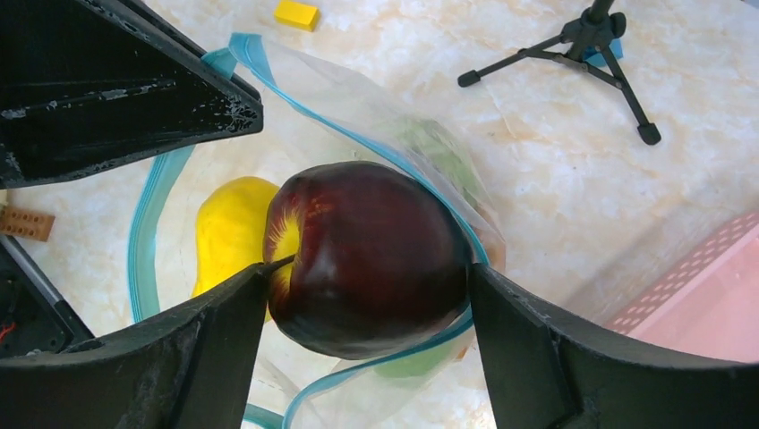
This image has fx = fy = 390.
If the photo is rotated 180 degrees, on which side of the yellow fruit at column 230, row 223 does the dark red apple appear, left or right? left
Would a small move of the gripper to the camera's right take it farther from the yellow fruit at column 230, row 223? yes
